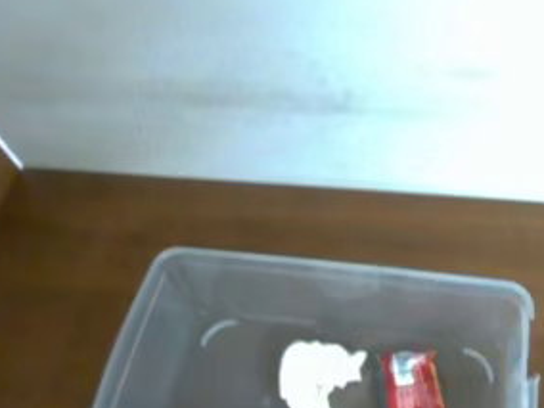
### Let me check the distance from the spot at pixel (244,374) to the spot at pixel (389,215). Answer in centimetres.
22.1

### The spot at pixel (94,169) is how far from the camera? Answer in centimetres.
77.8

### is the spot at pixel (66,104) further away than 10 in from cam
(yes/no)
Yes

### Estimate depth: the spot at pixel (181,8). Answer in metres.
0.543

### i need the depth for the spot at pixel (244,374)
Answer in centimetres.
57.5

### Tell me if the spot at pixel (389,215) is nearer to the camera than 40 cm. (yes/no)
No

